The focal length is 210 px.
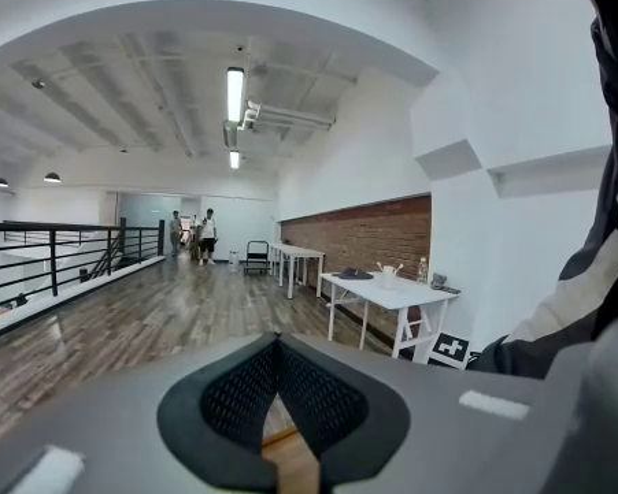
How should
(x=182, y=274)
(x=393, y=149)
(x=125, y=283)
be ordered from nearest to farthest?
(x=393, y=149), (x=125, y=283), (x=182, y=274)

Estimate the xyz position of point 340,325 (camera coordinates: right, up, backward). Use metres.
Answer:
(0.388, -0.930, -2.421)

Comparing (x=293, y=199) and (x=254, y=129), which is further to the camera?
(x=293, y=199)

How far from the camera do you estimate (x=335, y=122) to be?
9.317 feet

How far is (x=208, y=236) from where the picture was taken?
518.3 cm

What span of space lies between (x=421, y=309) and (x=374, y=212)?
133.9cm

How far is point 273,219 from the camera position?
5783mm

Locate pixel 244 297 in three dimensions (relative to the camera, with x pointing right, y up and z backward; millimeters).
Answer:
(-1003, -817, -3127)

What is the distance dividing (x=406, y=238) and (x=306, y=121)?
2.283m

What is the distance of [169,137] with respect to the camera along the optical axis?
4147mm

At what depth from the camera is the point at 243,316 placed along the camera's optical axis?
94.65 inches

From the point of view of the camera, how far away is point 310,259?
4.039 meters

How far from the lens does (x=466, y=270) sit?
113.4 cm

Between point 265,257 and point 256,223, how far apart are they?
4.358ft

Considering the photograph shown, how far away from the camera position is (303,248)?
4.424 meters

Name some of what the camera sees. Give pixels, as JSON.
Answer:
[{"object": "black railing", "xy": [14, 260]}]

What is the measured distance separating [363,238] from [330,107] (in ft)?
7.156

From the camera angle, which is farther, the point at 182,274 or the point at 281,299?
the point at 182,274
